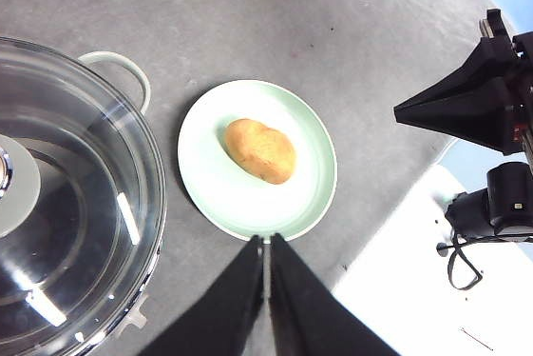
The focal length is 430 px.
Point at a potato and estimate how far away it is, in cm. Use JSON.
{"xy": [261, 149], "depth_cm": 49.1}
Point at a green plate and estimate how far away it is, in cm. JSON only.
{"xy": [244, 205], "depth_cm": 51.4}
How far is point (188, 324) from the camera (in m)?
0.080
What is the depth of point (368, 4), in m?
0.728
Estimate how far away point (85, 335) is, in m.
0.295
